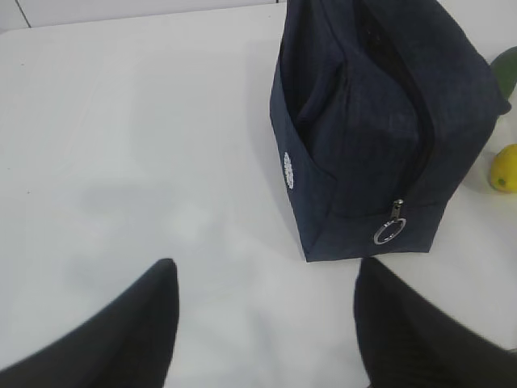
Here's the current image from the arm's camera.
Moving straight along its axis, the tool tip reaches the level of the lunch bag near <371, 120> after 5.6 in.
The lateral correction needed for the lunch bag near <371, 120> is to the right.
